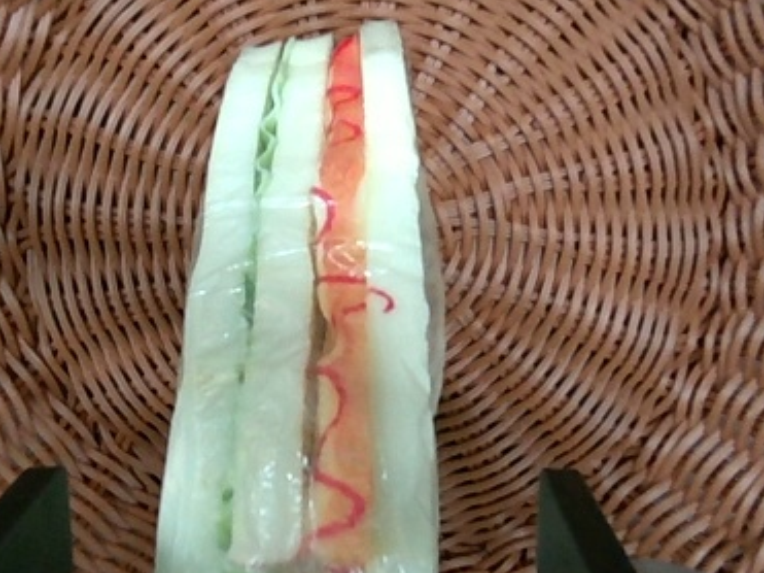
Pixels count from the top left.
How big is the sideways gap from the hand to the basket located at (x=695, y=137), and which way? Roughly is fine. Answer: right by 11 centimeters
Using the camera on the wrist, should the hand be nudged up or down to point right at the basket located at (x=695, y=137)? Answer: up
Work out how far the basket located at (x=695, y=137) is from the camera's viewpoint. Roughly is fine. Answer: 23 centimeters
